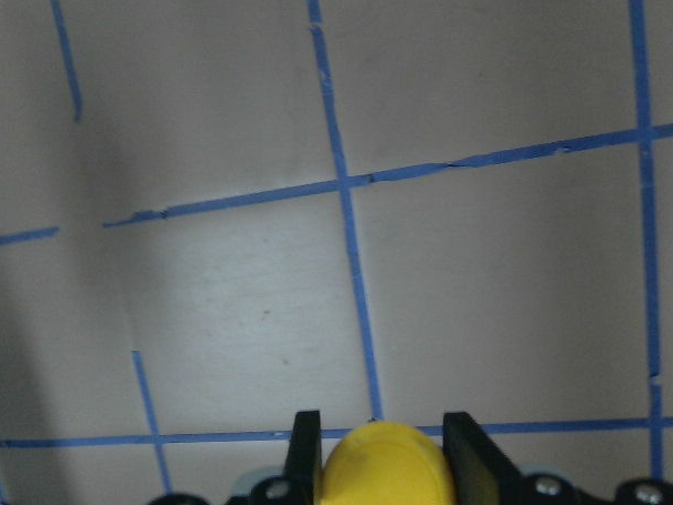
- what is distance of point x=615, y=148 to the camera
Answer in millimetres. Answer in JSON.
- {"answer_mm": 395}
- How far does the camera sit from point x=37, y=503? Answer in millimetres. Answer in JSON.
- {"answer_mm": 622}
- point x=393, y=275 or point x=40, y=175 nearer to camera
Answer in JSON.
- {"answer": "point x=393, y=275"}
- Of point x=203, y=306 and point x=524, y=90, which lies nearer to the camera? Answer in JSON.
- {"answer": "point x=524, y=90"}
